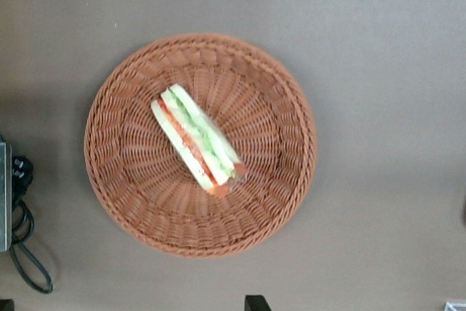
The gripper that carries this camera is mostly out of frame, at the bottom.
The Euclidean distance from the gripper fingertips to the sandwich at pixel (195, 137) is 11.9 inches.
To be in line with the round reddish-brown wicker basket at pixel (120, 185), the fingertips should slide 2.8 inches to the left.
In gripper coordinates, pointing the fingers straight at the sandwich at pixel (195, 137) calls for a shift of 1.1 inches to the right and 1.6 inches up.
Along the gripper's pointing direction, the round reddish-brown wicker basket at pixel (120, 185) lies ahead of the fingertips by 15.1 inches.
